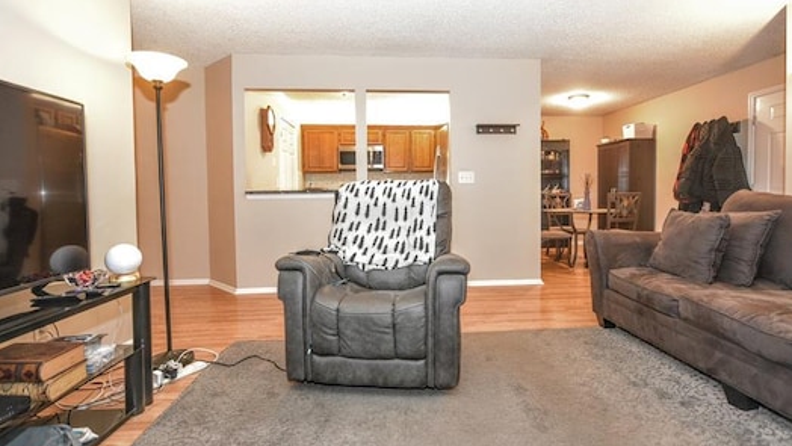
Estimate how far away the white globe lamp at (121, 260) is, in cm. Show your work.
Edge pixels: (122, 243), (122, 283)
Actual span: about 18.1 cm
Span in the image = 283 - 243 = 40 px
Focal length: about 400 px
Depth = focal length * actual span / span in the image = 400 * 18.1 / 40 = 181.0 cm
